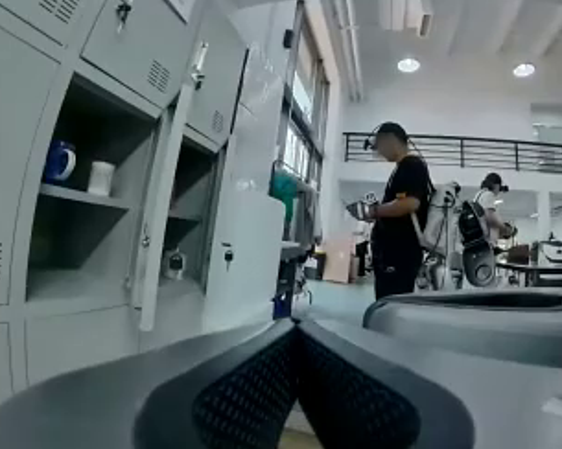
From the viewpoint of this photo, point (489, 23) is 3.61 meters away.
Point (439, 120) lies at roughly 5.62 meters from the camera.
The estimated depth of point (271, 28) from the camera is 2.17 meters.
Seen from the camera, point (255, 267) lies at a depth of 1.20 meters.
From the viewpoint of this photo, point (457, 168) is 5.59 meters away.
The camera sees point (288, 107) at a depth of 3.28 meters.
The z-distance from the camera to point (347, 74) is 5.74 meters.
